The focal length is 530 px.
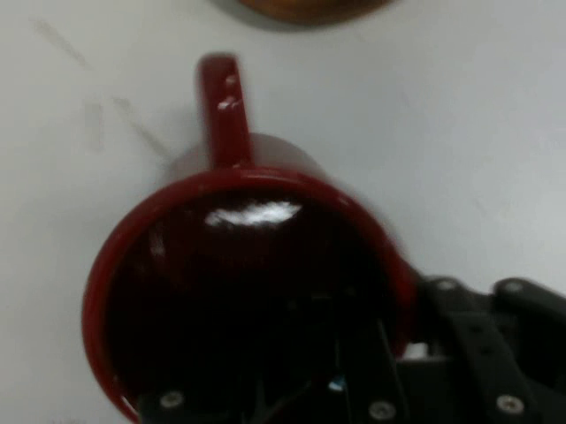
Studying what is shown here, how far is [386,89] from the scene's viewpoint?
26.8 cm

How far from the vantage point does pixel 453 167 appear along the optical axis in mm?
266

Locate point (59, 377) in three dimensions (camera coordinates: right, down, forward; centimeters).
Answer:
(-11.7, 8.7, 28.2)

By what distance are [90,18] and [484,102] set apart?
20.0 cm

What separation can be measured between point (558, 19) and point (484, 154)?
0.240ft

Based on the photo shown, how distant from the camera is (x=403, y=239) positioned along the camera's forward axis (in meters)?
0.27

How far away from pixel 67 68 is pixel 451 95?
0.628ft

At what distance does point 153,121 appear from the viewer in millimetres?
267

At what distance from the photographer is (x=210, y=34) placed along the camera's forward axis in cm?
26.6

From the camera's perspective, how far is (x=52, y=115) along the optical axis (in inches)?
10.67

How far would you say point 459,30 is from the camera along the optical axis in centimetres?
26.4

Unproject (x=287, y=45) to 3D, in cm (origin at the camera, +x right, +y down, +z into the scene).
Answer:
(0.2, -8.3, 26.9)

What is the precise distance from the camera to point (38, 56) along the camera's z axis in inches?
10.72

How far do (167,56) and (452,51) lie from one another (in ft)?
0.46

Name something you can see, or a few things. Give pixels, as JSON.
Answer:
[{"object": "glossy red ceramic mug", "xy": [253, 291]}]
